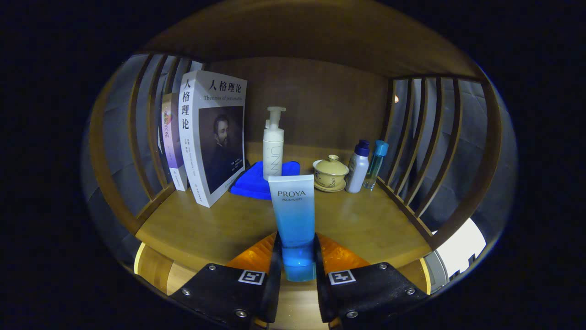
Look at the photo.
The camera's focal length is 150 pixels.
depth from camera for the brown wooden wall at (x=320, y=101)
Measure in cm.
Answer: roughly 33.8 cm
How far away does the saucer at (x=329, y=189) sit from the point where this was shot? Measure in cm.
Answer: roughly 31.3 cm
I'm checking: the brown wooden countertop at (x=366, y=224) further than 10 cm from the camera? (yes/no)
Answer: yes
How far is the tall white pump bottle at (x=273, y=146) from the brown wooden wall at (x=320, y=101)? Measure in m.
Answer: roughly 0.190 m
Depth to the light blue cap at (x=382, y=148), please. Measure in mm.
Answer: roughly 306 mm
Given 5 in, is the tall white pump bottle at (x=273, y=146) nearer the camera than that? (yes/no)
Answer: no
